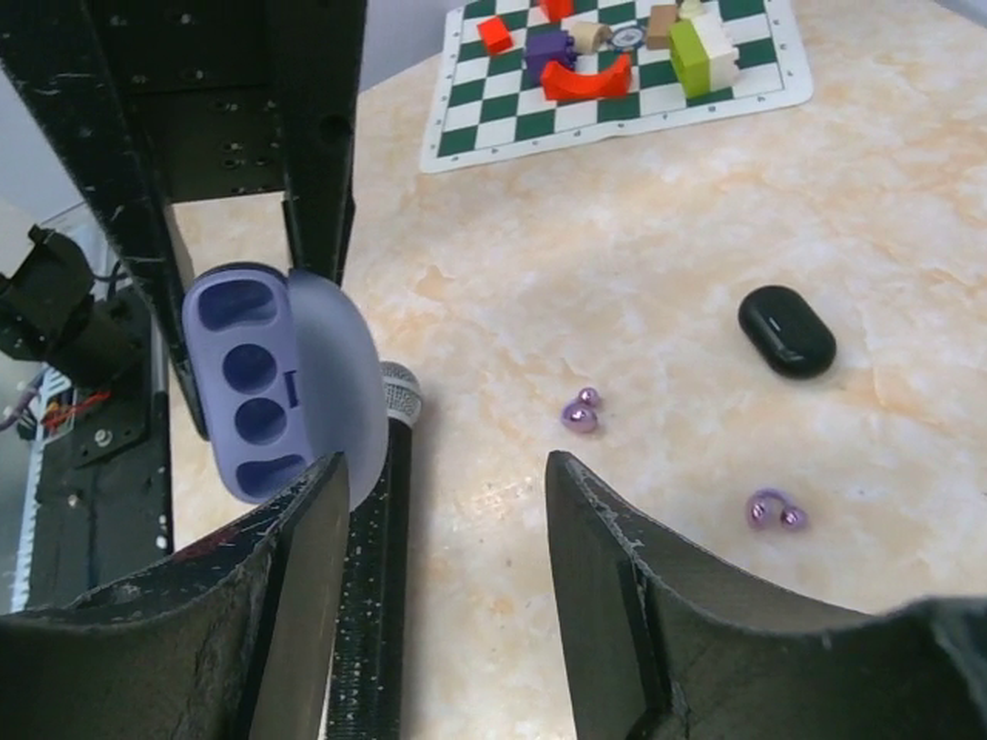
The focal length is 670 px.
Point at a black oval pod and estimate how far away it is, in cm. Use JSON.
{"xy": [787, 332], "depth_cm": 38.8}
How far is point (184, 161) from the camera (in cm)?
19.2
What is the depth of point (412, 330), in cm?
51.4
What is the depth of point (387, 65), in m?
0.78
